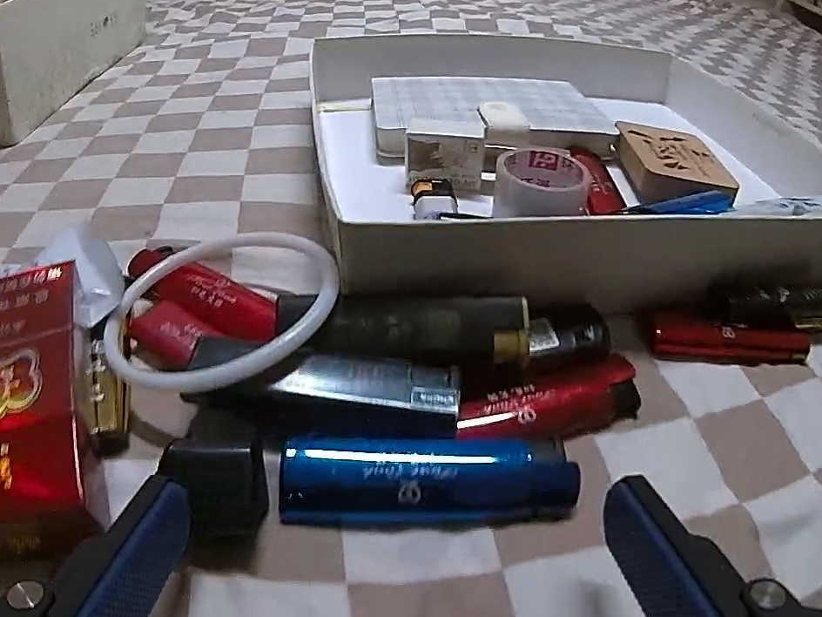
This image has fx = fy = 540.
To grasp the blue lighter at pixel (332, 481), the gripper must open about 0.9 inches.
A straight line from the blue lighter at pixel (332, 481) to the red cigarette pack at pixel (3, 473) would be 3.3 inches long.
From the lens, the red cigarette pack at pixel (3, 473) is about 3.9 inches away.
